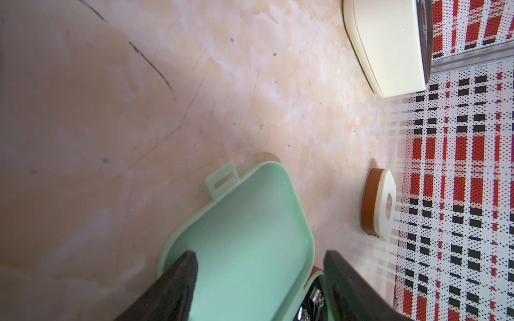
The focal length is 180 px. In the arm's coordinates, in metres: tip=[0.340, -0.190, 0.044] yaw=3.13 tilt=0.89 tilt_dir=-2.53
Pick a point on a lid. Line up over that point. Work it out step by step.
Lid: pixel (249, 235)
Spot straight below the gripper: (228, 243)
Error right in the image: about 0.017 m
Error up in the image: about 0.000 m
Image right, in the arm's axes = (cos(yaw), sin(yaw)) = (cos(3.13), sin(3.13)) = (-1.000, 0.012)
Image up, in the arm's axes = (-sin(yaw), cos(yaw)) = (-0.012, -1.000)
Move = error right * image right + error up * image up = 0.017 * (-1.000, 0.012) + 0.000 * (-0.012, -1.000) = (-0.017, 0.000) m
Goal = tip + move = (0.340, -0.190) + (-0.017, 0.000) = (0.323, -0.190) m
Length of the move = sqrt((-0.017)^2 + 0.000^2) = 0.017 m
Lined up to begin with (within 0.02 m)? 0.017 < 0.02, so yes
